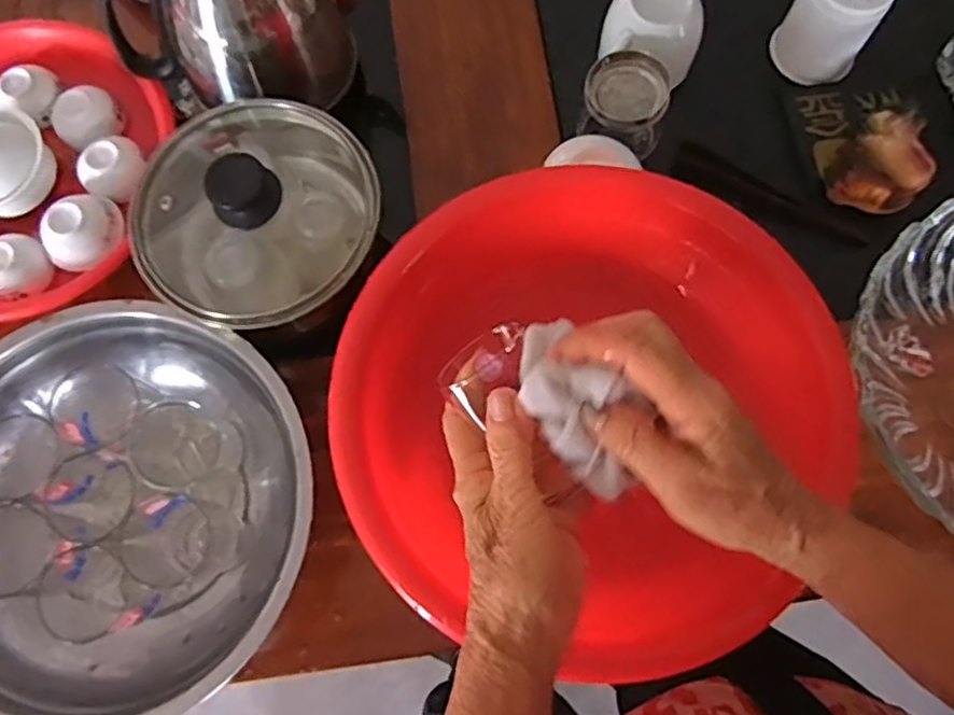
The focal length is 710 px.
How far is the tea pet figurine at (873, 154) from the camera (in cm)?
54.0
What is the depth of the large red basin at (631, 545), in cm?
46.6
